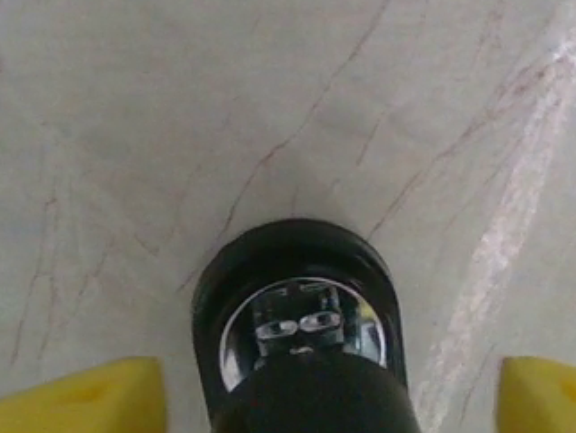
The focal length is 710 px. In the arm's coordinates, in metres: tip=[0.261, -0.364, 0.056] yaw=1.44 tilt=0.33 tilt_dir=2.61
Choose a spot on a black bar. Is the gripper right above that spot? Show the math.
Black bar: at (310, 432)
Spot straight below the gripper: (332, 395)
Offset right in the image ≈ -0.005 m
Offset up in the image ≈ 0.004 m
Image right, in the arm's axes = (cos(yaw), sin(yaw)) = (cos(1.44), sin(1.44)) = (0.130, 0.991)
Image up, in the arm's axes = (-sin(yaw), cos(yaw)) = (-0.991, 0.130)
Move = offset right × image right + offset up × image up = -0.005 × (0.130, 0.991) + 0.004 × (-0.991, 0.130) = (-0.005, -0.004) m
Goal = tip + move = (0.261, -0.364) + (-0.005, -0.004) = (0.256, -0.368) m
Length of the move = √((-0.005)² + (-0.004)²) = 0.006 m
Lined up (within 0.02 m)? 0.006 < 0.02, so yes
